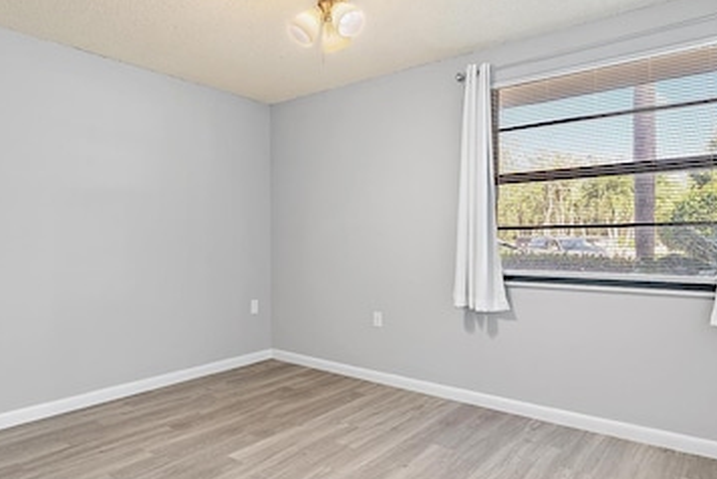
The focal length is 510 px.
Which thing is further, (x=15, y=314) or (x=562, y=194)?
(x=562, y=194)

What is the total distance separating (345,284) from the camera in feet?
14.3

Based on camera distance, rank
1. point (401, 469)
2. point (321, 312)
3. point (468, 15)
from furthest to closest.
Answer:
1. point (321, 312)
2. point (468, 15)
3. point (401, 469)

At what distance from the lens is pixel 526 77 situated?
3.55 metres

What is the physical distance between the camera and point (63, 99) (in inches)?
126

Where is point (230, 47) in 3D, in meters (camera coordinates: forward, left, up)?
(3.40, 0.89, 1.30)

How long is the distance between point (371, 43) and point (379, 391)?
251 centimetres

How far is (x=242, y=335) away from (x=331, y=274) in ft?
3.27

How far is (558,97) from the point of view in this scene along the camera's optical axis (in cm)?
350

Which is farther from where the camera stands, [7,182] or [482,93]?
[482,93]

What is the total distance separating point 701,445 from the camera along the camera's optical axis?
296 centimetres

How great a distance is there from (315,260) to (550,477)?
8.37ft

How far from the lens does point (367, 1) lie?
2869 mm

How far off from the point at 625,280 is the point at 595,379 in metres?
0.62

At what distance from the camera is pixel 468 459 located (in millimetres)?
2776

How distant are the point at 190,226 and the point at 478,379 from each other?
250cm

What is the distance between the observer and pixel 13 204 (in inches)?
115

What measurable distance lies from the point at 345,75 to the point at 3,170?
2560 millimetres

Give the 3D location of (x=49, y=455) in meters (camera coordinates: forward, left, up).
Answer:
(2.52, 1.67, -1.16)

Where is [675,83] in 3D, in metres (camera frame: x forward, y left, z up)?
(3.15, -1.75, 0.88)

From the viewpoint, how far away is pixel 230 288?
4.44 metres

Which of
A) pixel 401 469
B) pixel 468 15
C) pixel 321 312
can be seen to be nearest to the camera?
pixel 401 469

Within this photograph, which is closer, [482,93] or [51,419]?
[51,419]
